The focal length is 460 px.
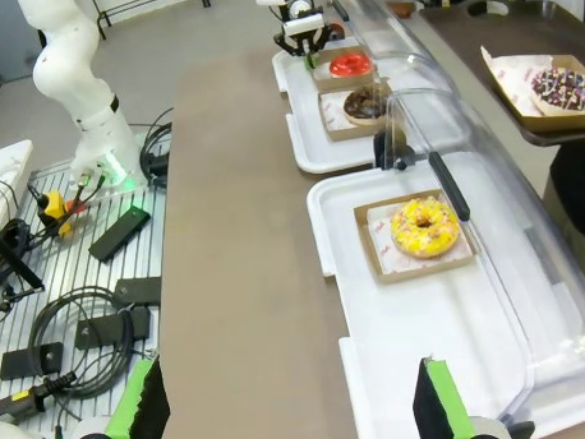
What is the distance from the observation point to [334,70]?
0.944 metres

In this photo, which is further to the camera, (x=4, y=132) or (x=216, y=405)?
(x=4, y=132)

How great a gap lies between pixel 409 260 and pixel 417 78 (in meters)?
0.264

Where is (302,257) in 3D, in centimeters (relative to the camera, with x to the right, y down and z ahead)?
(1.4, 5.4, 66.5)

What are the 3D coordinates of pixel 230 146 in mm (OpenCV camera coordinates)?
(-119, -142, 881)

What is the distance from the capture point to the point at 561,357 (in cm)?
32.7

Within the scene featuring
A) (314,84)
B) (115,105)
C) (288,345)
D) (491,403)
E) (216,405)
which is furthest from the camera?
(115,105)

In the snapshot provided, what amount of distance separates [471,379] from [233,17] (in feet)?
12.088

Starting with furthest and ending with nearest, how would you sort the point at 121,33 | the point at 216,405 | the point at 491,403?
1. the point at 121,33
2. the point at 216,405
3. the point at 491,403

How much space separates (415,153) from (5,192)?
101.0 cm

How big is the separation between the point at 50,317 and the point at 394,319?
2.201ft

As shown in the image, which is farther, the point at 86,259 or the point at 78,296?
the point at 86,259

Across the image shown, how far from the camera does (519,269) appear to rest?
37.8cm

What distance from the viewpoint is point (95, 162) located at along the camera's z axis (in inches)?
40.82

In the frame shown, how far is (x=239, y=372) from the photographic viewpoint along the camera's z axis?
1.827ft

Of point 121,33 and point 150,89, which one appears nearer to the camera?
point 150,89

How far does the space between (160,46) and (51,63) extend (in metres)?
2.891

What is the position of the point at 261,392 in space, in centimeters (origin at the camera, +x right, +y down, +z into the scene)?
(-3.7, 21.0, 53.4)

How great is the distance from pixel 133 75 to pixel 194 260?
2.885 meters

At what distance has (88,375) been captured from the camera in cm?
73.8

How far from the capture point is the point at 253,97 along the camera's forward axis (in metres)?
0.986

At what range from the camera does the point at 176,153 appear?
897 mm

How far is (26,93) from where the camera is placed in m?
3.444
